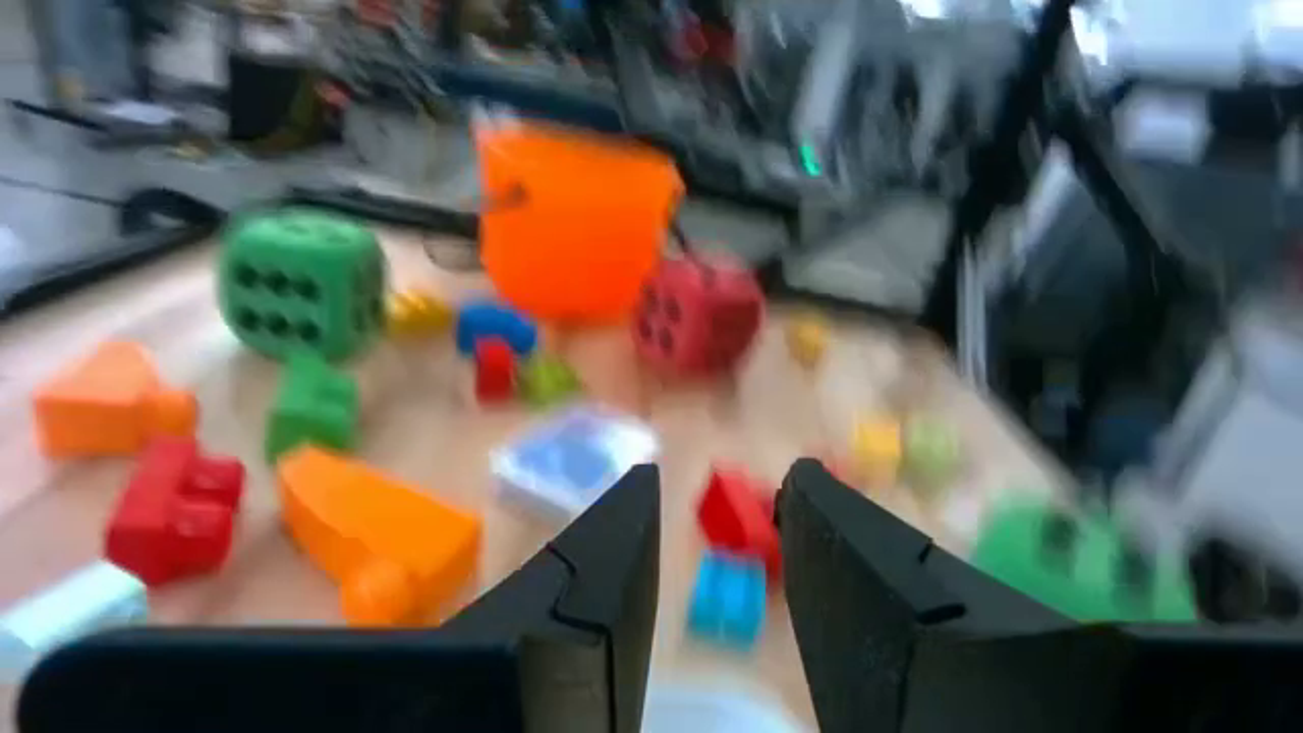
Set the gripper width for the small green die @ (544, 377): how wide is it?

3.5 cm.

